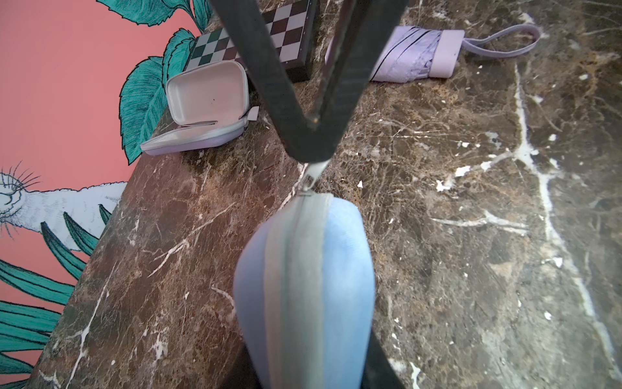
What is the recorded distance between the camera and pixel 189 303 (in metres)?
0.284

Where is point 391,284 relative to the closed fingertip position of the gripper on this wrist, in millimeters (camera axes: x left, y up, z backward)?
(-82, -35, -113)

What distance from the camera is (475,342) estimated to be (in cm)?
17.3

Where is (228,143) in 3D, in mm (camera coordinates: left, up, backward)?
(127, 71, -363)

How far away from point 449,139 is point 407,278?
0.144 metres

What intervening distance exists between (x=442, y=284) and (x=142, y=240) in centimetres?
42.4

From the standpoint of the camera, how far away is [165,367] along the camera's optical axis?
0.265 meters

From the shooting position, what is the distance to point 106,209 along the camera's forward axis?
445mm

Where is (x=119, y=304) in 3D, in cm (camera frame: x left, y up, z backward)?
(28.2, -16.4, -33.0)

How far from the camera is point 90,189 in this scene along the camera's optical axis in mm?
421

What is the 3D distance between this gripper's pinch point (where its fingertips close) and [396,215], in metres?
0.165

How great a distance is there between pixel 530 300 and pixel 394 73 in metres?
0.245

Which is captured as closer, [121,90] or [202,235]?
[202,235]

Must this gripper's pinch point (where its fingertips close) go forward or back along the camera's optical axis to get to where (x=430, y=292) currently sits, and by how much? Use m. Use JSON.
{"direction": "forward", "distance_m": 0.099}

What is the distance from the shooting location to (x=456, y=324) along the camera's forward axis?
0.593 ft

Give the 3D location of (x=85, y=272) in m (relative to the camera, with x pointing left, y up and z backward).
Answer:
(0.391, -0.139, -0.387)

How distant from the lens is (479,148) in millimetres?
220

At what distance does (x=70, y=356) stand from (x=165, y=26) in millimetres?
616

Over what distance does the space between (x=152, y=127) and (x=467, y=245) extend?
2.014 ft

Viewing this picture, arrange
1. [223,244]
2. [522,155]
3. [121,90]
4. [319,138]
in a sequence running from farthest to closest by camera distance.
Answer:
[121,90] → [223,244] → [522,155] → [319,138]

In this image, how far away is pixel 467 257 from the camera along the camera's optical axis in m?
0.194

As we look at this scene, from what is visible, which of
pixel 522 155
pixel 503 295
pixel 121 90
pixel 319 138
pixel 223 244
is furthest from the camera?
pixel 121 90

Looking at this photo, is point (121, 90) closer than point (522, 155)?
No

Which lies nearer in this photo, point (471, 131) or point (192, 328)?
point (471, 131)

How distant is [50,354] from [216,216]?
0.348 m

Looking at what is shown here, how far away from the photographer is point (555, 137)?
0.655 ft

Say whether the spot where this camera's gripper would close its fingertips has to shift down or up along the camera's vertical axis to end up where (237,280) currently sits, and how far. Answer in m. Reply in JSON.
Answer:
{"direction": "up", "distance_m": 0.027}
